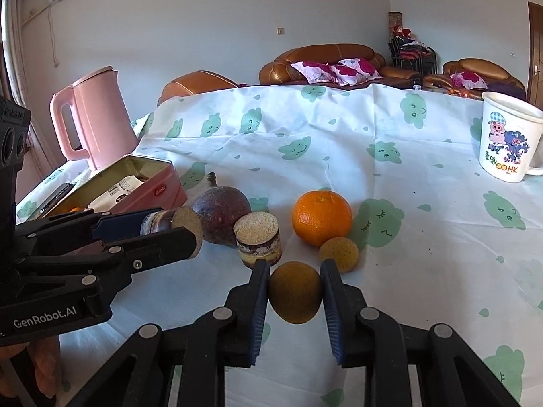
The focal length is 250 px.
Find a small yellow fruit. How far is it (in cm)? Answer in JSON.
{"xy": [342, 249], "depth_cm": 16.3}
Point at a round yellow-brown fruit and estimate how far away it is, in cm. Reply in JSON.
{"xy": [295, 284], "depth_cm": 10.3}
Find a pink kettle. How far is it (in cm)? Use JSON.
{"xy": [107, 137], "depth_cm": 41.4}
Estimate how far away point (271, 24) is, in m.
2.376
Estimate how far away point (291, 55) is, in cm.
251.1
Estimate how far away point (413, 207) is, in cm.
21.1
